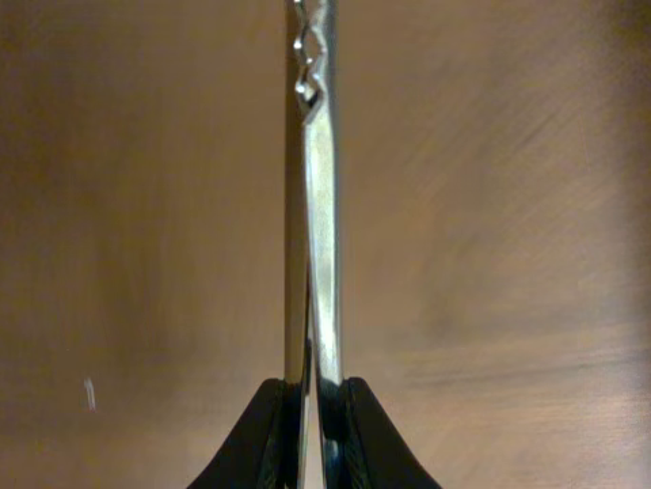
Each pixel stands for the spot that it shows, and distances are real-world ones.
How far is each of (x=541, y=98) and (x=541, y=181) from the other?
3.9cm

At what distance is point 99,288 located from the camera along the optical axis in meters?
0.26

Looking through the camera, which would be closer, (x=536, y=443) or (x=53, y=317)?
(x=536, y=443)

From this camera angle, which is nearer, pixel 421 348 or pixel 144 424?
pixel 421 348

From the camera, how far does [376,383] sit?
0.23m

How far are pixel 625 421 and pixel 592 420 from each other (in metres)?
0.01

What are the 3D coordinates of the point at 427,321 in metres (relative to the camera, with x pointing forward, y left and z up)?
(0.223, -0.052, -0.039)

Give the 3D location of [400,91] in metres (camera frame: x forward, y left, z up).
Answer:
(0.218, -0.037, 0.076)

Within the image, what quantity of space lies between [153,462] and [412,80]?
0.26 metres

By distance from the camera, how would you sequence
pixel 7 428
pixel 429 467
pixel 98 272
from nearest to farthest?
pixel 429 467, pixel 98 272, pixel 7 428

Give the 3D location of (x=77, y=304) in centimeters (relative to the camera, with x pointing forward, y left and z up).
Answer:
(26.3, 15.0, -3.6)

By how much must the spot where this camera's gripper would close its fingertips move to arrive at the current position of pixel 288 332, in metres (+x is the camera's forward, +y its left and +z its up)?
(0.142, 0.018, -0.013)

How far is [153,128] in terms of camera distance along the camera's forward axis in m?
0.24

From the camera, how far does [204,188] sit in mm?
242

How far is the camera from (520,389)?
216mm

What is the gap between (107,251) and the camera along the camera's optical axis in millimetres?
256

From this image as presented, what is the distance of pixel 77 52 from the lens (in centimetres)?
25.2

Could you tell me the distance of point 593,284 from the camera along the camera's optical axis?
0.21 meters

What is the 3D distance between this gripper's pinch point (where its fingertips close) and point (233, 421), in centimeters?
17.3

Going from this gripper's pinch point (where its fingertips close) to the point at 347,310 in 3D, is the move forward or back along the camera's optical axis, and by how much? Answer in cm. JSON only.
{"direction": "forward", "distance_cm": 13.5}

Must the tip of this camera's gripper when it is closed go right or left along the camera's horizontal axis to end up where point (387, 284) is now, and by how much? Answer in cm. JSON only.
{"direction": "right", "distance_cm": 3.4}

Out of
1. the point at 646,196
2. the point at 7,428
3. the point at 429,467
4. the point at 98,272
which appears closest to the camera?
the point at 646,196

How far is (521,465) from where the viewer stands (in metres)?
0.22

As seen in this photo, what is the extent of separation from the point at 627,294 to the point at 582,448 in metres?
0.08

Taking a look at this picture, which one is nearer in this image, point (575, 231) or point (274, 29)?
point (575, 231)

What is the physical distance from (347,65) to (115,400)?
0.23 meters

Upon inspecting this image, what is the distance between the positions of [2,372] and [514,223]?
1.046 ft
